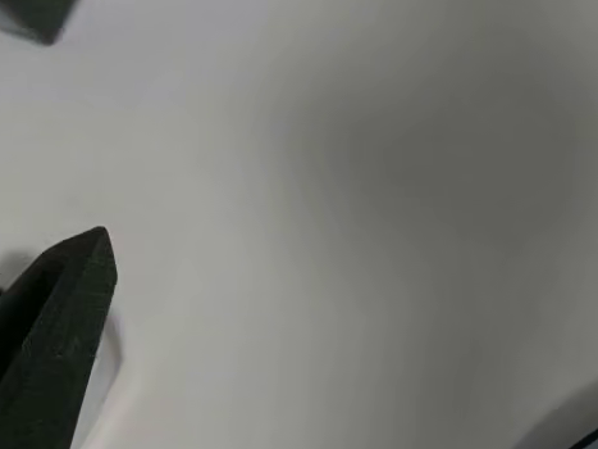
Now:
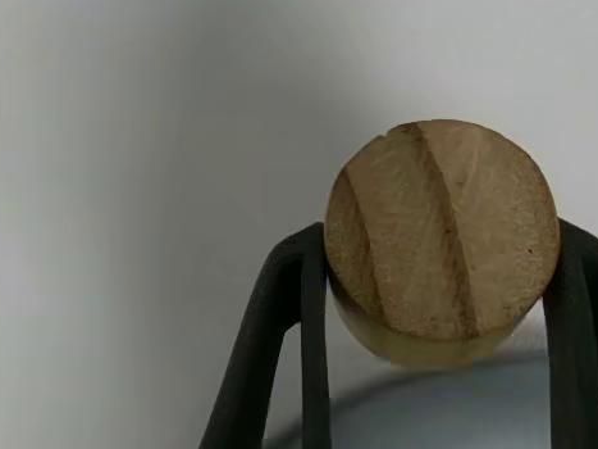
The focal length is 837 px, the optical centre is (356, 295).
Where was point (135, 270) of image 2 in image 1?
[570, 229]
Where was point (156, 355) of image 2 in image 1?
[566, 307]
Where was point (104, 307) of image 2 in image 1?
[535, 250]
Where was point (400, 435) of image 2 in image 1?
out of view
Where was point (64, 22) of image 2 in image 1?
out of view
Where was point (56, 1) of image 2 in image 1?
out of view
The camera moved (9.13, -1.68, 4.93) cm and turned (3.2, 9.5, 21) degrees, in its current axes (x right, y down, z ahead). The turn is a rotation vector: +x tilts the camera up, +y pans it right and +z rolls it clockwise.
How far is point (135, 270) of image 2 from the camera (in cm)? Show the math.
Match in image 1: (570, 229)
Lens distortion: small
With the camera's turn undone = (570, 229) rotated by (-3.2, -9.5, -21) degrees = (401, 231)
Shift in x = 401 − 135 = 266 px
Pixels from centre = 401 − 356 = 45 px
Depth = (focal length × move right − pixels from centre × move ahead) / shift = (837 × 9.13 − 45 × 4.93) / 266 = (7641.81 − 221.85) / 266 = 7419.96 / 266 = 27.9 cm
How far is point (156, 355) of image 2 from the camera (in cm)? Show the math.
Match in image 1: (566, 307)
Lens distortion: small
With the camera's turn undone = (566, 307) rotated by (-3.2, -9.5, -21) degrees = (425, 303)
Shift in x = 425 − 156 = 269 px
Pixels from centre = 425 − 356 = 69 px
Depth = (focal length × move right − pixels from centre × move ahead) / shift = (837 × 9.13 − 69 × 4.93) / 269 = (7641.81 − 340.17) / 269 = 7301.64 / 269 = 27.1 cm
